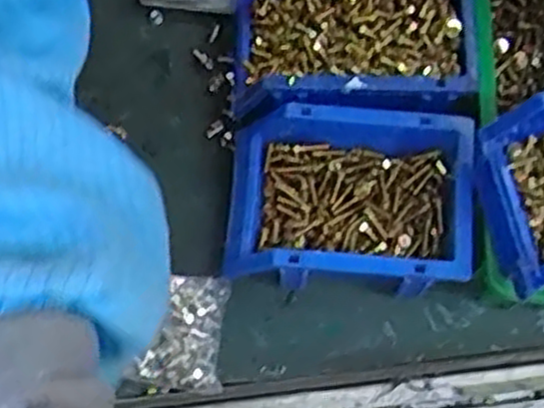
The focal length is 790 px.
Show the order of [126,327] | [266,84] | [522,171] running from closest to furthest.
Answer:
[126,327] < [522,171] < [266,84]

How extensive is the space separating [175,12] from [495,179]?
287 mm

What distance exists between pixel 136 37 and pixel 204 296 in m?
0.220

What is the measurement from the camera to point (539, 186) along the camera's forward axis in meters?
0.463

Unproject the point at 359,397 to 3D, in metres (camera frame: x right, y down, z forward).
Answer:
(0.060, 0.133, 0.536)

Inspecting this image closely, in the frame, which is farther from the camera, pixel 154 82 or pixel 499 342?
pixel 154 82

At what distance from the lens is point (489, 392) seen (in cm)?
54.2

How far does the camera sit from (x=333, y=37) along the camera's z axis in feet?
1.798

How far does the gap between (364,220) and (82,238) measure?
29.3cm

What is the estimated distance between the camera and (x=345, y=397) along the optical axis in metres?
0.535

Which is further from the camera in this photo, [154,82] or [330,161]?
[154,82]

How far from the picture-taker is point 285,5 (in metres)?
0.556

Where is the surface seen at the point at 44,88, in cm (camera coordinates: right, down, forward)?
(-8.1, -4.1, 28.2)

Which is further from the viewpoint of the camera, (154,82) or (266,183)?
(154,82)

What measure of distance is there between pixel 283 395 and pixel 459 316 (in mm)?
132

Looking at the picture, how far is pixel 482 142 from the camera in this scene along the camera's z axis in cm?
47.2

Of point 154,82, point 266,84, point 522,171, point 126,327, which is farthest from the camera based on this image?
point 154,82

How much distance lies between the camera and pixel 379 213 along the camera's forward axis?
1.702ft

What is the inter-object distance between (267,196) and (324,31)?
0.394 ft

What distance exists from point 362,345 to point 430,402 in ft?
0.212

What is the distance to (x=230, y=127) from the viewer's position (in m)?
0.568

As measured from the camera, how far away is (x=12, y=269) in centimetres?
23.0

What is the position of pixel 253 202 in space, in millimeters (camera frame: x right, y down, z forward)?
(-13, -1, 524)
